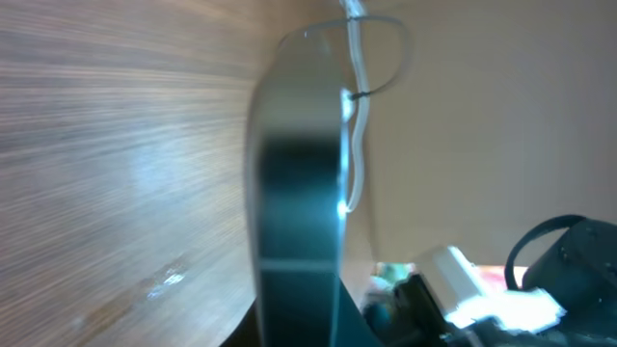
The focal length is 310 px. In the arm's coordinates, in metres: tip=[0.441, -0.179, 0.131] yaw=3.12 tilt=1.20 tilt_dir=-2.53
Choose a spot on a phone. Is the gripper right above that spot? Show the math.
Phone: at (296, 222)
Where the gripper would land: (44, 252)
Offset right in the image ≈ -0.043 m (measured in the arm's xy plane; from this camera angle, the point appears right of the landing spot)
Offset up in the image ≈ 0.020 m
Image right, in the arm's axes = (cos(yaw), sin(yaw)) = (cos(3.12), sin(3.12)) = (-1.000, 0.022)
Image up, in the arm's axes = (-sin(yaw), cos(yaw)) = (-0.022, -1.000)
Move = offset right · image right + offset up · image up = -0.043 · (-1.000, 0.022) + 0.020 · (-0.022, -1.000) = (0.043, -0.021) m
Goal = tip + move = (0.441, -0.179) + (0.043, -0.021) = (0.484, -0.200) m
Length of the move = √(0.043² + (-0.021)²) = 0.048 m
Lined up (within 0.02 m)? 0.048 ≥ 0.02, so no
